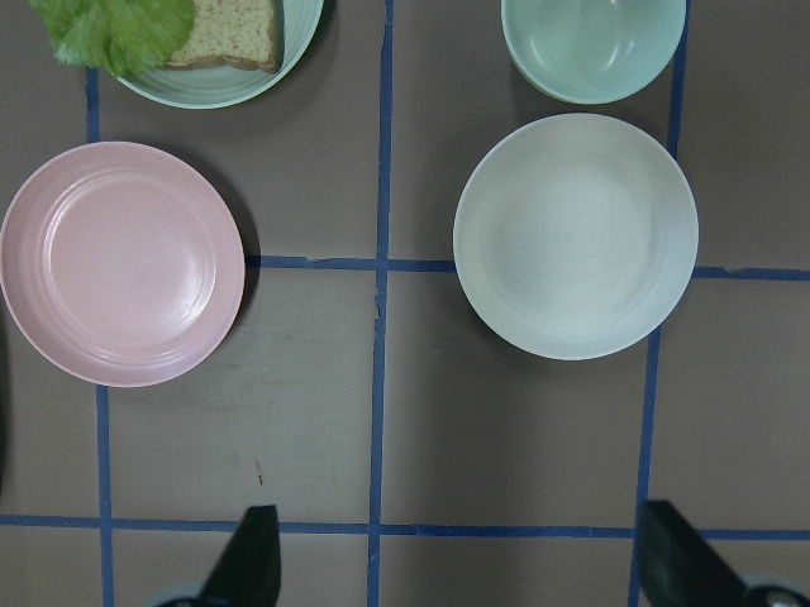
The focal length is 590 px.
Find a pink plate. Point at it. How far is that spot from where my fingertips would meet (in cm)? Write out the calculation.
Where the fingertips would meet: pixel (453, 516), depth ≈ 16.0 cm
Pink plate: pixel (122, 263), depth ≈ 50.0 cm
Forward = object depth − fingertip depth = 50.0 − 16.0 = 34.0 cm
Right of the fingertips ≈ -25.6 cm
Down from the fingertips ≈ -9.3 cm
Distance = √(forward² + right² + down²) = √(34.0² + (-25.6)² + (-9.3)²) = 43.6 cm
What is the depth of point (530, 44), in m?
0.477
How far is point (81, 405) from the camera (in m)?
0.517
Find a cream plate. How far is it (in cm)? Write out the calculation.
Pixel: (577, 237)
Opposite edges: (452, 237), (699, 237)
Size in pixels = 699 − 452 = 247 px
Physical size ≈ 20.1 cm
Depth = focal length × physical size ÷ size in pixels = 590 × 20.1 ÷ 247 = 48.0 cm
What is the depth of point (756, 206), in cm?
50.4
